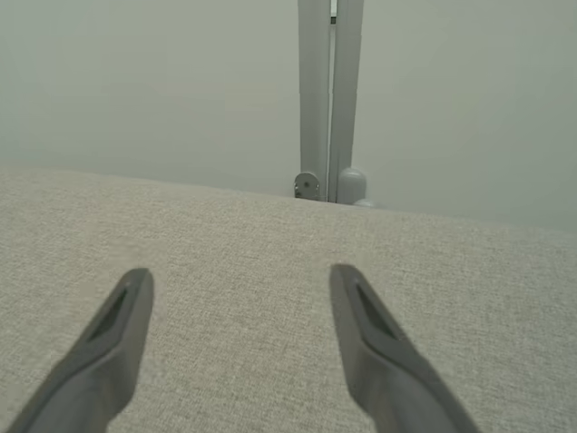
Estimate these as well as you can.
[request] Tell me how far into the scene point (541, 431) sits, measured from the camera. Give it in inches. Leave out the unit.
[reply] 7.1
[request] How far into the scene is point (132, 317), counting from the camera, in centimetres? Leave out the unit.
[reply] 8.6
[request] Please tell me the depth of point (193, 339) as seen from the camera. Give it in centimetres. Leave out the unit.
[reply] 21.5
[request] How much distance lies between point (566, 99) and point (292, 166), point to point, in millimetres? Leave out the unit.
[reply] 328
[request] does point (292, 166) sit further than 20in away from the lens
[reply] yes
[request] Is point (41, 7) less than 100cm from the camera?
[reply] yes
